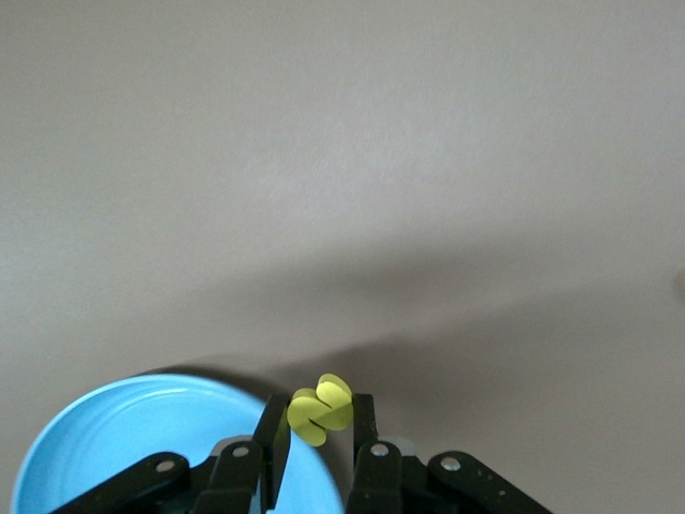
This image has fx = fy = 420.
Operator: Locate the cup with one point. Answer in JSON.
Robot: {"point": null}
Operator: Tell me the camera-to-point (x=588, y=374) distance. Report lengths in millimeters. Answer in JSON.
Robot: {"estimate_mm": 237}
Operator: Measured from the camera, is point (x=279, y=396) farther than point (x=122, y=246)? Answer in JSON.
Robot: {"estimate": false}
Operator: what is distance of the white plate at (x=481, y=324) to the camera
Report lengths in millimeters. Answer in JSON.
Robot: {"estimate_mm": null}
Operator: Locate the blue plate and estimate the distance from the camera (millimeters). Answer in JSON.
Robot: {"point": [128, 439], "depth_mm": 254}
